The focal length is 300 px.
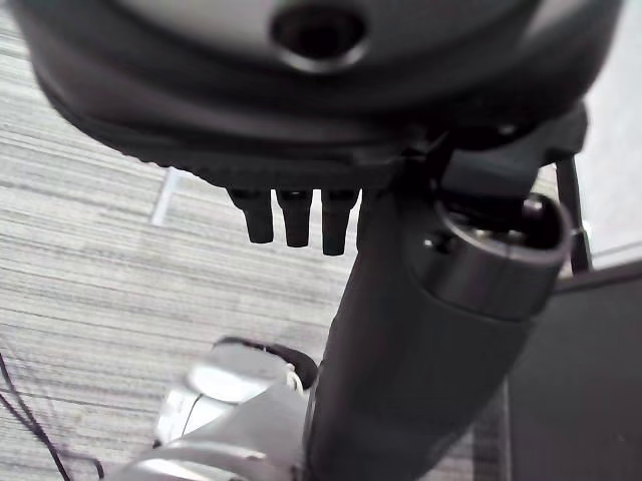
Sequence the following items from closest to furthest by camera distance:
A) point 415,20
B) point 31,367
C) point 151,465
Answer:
point 415,20 → point 151,465 → point 31,367

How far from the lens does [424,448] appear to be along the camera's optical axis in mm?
83

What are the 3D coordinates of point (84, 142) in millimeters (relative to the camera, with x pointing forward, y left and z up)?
(587, 462, 210)

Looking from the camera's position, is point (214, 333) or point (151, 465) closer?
point (151, 465)

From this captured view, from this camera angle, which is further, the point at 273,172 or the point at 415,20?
the point at 273,172

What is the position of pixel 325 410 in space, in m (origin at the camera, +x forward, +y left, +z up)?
(0.092, -0.001, -0.048)

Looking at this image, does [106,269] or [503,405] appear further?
[106,269]

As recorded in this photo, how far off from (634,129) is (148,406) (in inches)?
50.65

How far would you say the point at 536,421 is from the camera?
0.359 meters

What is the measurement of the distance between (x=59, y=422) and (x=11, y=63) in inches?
26.87

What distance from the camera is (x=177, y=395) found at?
0.252 m

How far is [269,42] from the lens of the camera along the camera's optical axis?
38 mm

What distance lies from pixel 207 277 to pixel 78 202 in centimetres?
26.9

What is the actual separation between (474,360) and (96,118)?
80mm

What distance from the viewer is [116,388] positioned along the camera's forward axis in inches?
20.03

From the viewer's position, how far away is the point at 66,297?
52.1 centimetres

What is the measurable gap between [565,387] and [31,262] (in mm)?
805

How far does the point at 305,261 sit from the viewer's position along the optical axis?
637mm

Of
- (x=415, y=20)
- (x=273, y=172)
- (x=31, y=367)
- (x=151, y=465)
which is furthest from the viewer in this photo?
(x=31, y=367)

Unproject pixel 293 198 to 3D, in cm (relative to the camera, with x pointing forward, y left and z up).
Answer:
(12.3, 1.2, 2.1)

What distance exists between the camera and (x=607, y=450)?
280 mm

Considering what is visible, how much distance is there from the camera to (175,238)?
0.588 m

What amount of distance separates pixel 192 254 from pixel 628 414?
2.091ft
